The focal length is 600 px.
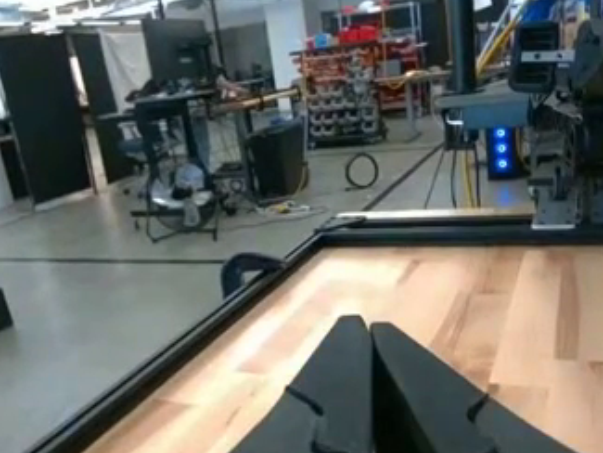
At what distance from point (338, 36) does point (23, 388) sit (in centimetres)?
379.9

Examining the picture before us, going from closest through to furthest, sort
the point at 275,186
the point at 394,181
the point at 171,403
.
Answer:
the point at 171,403 → the point at 394,181 → the point at 275,186

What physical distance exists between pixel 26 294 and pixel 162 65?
2004mm

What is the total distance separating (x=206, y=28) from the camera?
16.147 ft

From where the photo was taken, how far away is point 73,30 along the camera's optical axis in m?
5.195

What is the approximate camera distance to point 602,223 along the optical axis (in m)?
0.623

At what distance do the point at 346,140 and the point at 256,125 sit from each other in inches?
33.25

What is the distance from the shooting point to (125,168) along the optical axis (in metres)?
5.643

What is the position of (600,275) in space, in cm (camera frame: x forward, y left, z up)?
(51.7, -26.3, -4.3)

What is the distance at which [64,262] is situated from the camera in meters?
4.058

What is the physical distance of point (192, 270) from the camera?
3.422 metres

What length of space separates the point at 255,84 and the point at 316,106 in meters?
0.574

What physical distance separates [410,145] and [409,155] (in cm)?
32.3

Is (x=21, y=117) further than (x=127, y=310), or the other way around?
(x=21, y=117)

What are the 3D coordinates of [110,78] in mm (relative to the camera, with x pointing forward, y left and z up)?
(5328, 1664, 1286)

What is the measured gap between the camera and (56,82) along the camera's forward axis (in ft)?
17.594

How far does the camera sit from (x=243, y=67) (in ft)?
17.864

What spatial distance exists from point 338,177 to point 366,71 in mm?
1035

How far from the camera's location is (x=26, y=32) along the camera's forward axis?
17.087 ft

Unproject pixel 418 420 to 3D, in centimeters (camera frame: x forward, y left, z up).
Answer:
(7.1, -1.4, -2.3)

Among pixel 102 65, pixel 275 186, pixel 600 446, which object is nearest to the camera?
pixel 600 446

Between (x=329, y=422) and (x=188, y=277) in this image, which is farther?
(x=188, y=277)

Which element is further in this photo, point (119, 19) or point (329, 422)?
point (119, 19)
